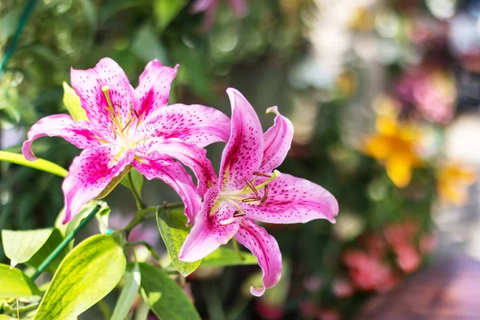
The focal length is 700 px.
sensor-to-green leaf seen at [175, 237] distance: 24.8 inches
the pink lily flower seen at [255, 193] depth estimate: 25.3 inches
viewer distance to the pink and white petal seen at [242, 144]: 25.3 inches
